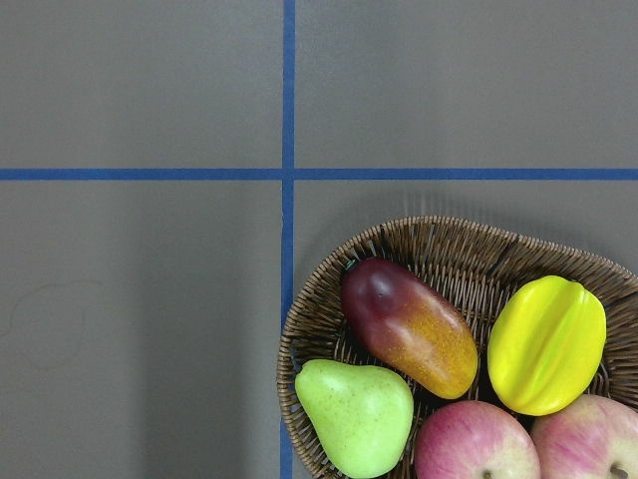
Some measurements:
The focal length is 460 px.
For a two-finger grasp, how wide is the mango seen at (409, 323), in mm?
approximately 63 millimetres
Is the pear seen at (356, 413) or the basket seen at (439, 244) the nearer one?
the pear
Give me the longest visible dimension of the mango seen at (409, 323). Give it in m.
approximately 0.117 metres
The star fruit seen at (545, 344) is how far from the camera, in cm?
approximately 31.7 centimetres
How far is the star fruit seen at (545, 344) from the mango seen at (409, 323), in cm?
approximately 9.5 centimetres
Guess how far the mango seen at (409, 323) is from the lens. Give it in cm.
approximately 32.2 centimetres
